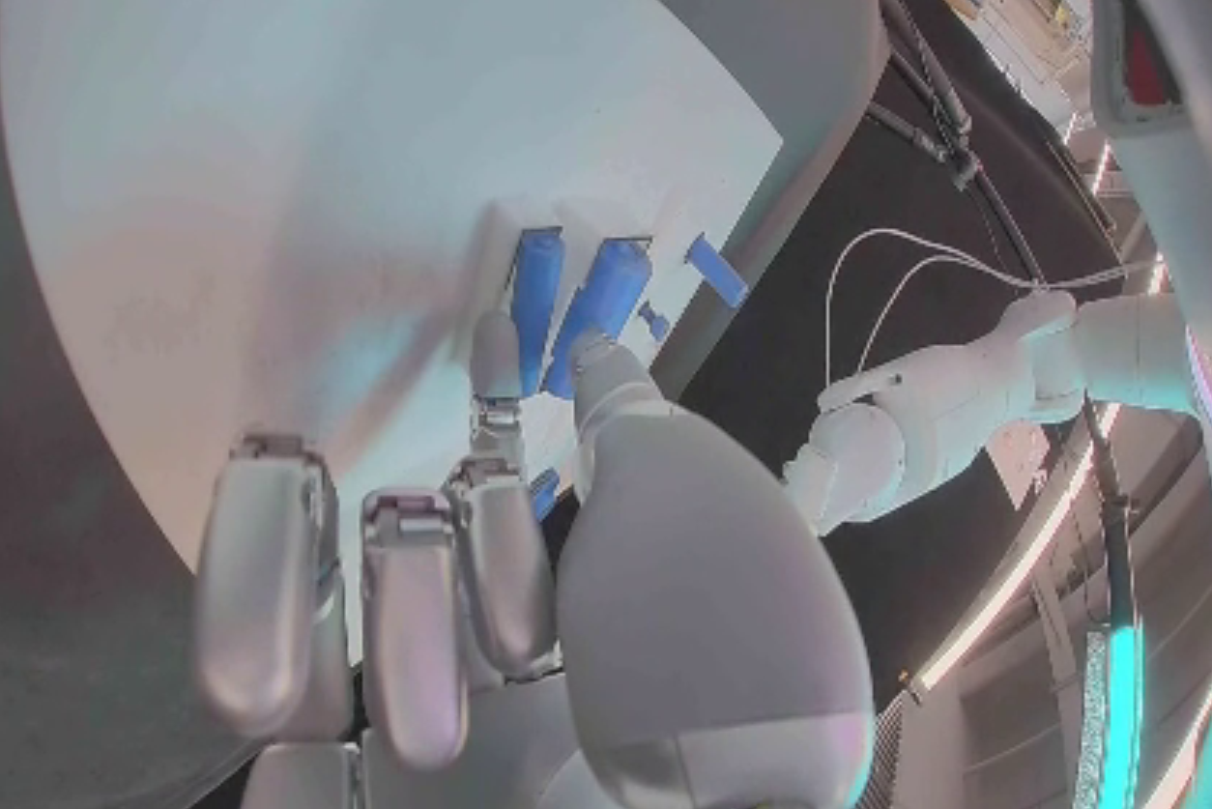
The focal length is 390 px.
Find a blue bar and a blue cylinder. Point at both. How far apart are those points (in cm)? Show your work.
Blue bar: at (619, 276), depth ≈ 13.5 cm
Blue cylinder: at (706, 259), depth ≈ 22.1 cm
Gap across the image ≈ 8.0 cm
Depth gap = 22.1 - 13.5 = 8.6 cm
Distance = √(gap across the image² + depth gap²) = √(8.0² + 8.6²) = 11.7 cm
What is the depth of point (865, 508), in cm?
27.7
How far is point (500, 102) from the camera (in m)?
0.082
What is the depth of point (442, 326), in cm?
12.3
